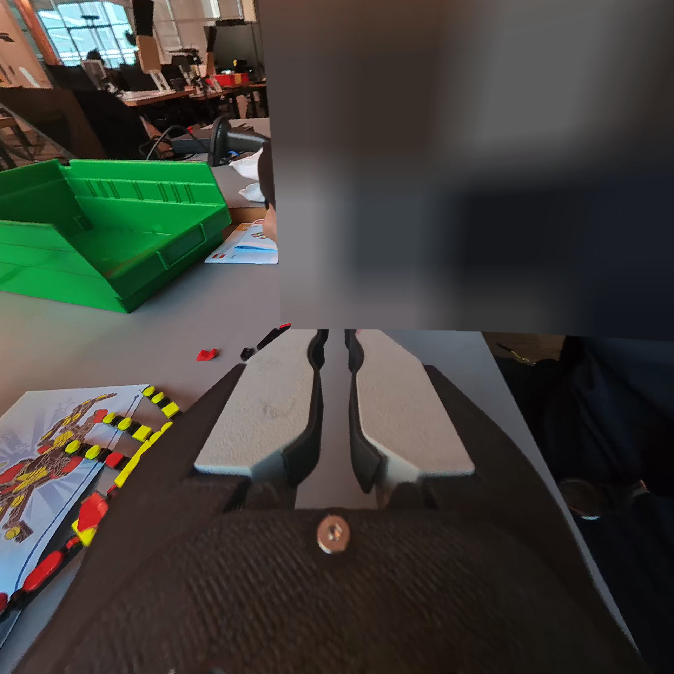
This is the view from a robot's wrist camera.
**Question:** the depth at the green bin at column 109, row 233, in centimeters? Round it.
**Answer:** Somewhere near 47 centimeters.

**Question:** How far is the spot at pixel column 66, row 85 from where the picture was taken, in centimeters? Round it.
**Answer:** The camera is 231 centimeters from the spot at pixel column 66, row 85.

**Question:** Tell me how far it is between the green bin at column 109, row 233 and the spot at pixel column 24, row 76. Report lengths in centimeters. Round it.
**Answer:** About 678 centimeters apart.

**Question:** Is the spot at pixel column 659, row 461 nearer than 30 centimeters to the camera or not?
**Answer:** Yep.

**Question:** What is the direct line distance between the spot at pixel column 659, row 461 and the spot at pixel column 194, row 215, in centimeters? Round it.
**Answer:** Best guess: 55 centimeters.

